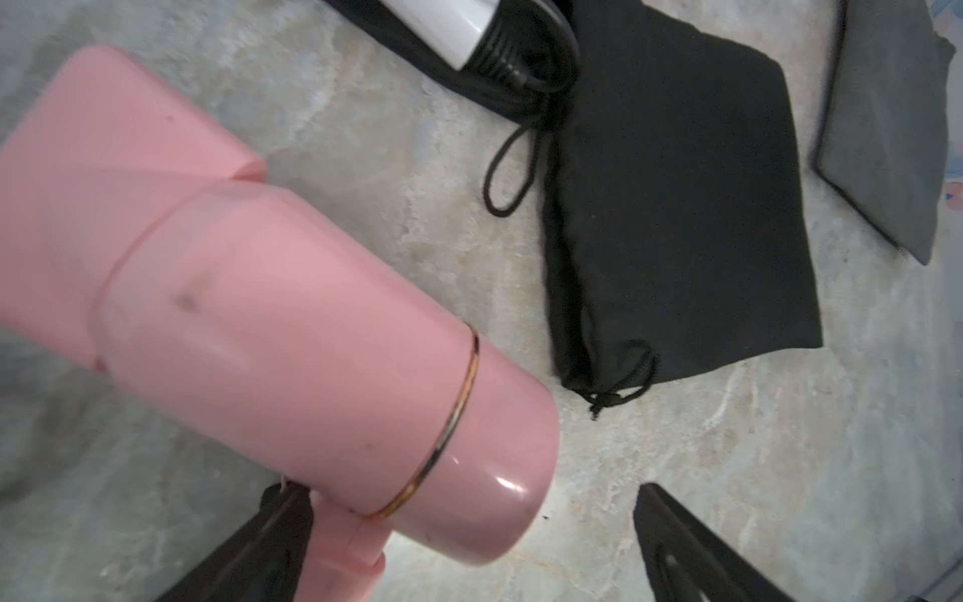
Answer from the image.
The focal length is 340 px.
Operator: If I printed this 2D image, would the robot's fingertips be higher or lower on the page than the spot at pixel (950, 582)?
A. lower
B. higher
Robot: B
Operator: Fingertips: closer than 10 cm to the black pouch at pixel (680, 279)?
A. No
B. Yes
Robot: A
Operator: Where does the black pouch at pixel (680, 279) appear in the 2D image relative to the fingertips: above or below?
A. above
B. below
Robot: A
